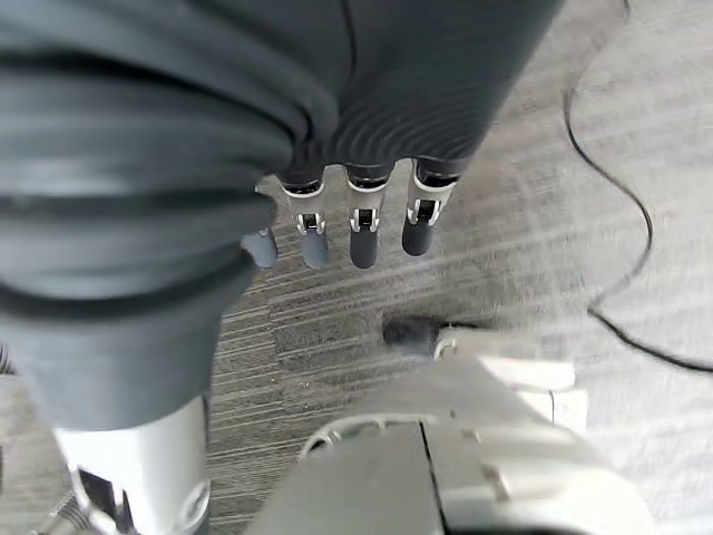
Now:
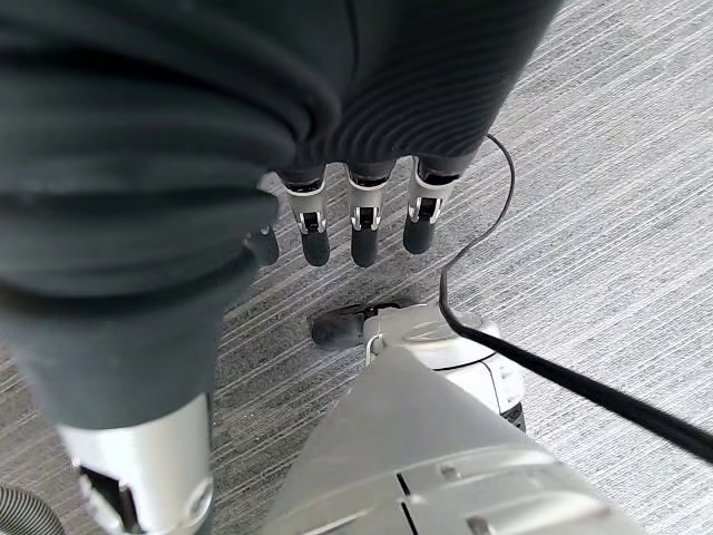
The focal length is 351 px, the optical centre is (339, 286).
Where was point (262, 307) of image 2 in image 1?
[346, 291]
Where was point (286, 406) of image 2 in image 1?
[339, 388]
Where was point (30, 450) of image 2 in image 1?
hidden
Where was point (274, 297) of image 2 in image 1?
[360, 285]
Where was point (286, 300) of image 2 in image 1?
[370, 292]
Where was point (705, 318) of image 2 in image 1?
out of view
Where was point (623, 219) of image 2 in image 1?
out of view
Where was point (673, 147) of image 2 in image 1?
out of view
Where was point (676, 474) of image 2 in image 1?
out of view
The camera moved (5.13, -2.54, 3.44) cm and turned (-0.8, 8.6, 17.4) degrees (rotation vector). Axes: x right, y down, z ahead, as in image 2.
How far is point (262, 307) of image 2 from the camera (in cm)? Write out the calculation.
Match in image 1: (346, 291)
Lens distortion: small
Without the rotation = (346, 291) rotated by (0.8, -8.6, -17.4) degrees = (294, 292)
Shift in x = 294 - 262 = 32 px
Pixels from centre = 294 - 339 = -45 px
Depth = (focal length * move right - pixels from centre * move ahead) / shift = (351 * 5.13 - (-45) * 3.44) / 32 = (1800.63 - (-154.8)) / 32 = 1955.43 / 32 = 61.1 cm
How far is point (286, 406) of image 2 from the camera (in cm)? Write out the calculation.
Match in image 1: (339, 388)
Lens distortion: small
Without the rotation = (339, 388) rotated by (0.8, -8.6, -17.4) degrees = (317, 387)
Shift in x = 317 - 286 = 31 px
Pixels from centre = 317 - 339 = -22 px
Depth = (focal length * move right - pixels from centre * move ahead) / shift = (351 * 5.13 - (-22) * 3.44) / 31 = (1800.63 - (-75.68)) / 31 = 1876.31 / 31 = 60.5 cm
